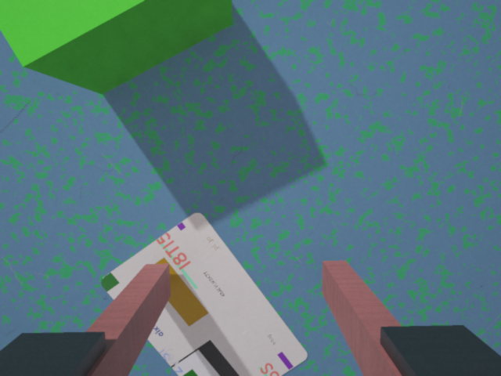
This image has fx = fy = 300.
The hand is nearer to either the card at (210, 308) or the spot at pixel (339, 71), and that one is the card at (210, 308).
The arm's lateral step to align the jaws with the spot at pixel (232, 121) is 0.2 inches to the left.
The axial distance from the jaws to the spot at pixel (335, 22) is 0.3 inches.
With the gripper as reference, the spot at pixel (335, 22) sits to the right.
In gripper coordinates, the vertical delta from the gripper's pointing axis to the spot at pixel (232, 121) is 2.5 inches up.
